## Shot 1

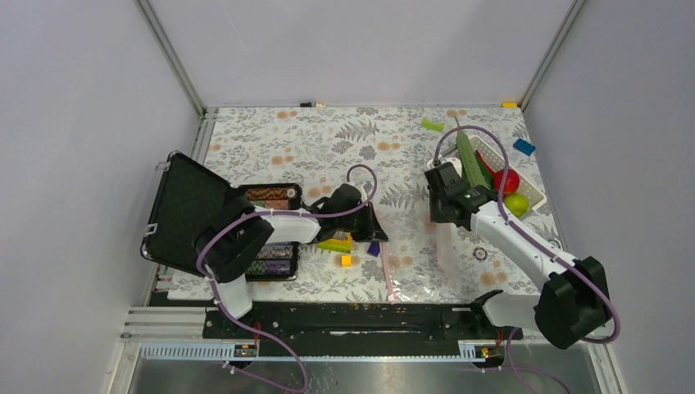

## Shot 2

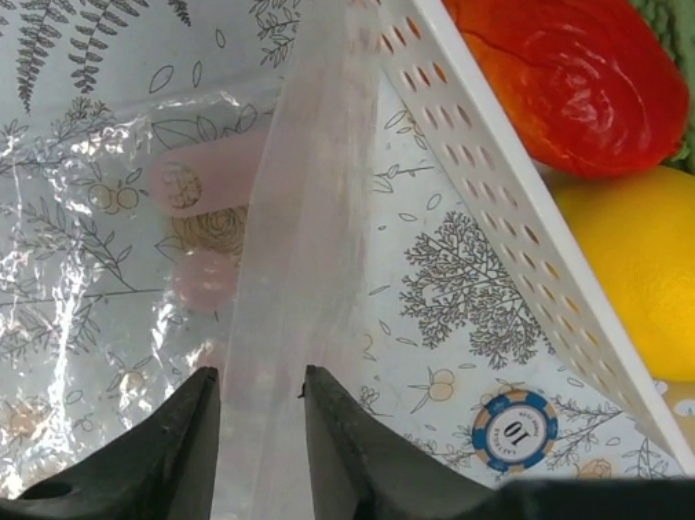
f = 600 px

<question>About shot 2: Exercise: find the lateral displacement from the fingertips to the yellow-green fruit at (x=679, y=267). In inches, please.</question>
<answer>5.2 to the right</answer>
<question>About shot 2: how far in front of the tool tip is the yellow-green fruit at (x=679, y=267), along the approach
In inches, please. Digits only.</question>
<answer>1.9</answer>
